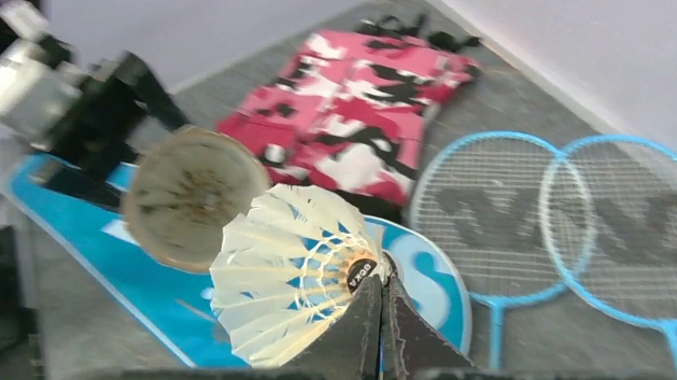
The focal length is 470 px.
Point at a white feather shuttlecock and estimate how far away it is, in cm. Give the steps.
Position in the image: (299, 255)
Edges: (221, 323), (356, 209)
Span in the image = sqrt((356 - 221)^2 + (323 - 209)^2) = 177 px
Actual span ≈ 5.8 cm
Distance from the camera = focal length * actual span / span in the image = 470 * 5.8 / 177 = 15.4 cm
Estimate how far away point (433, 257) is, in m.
0.473
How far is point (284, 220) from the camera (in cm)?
15.3
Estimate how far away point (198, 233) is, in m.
0.227
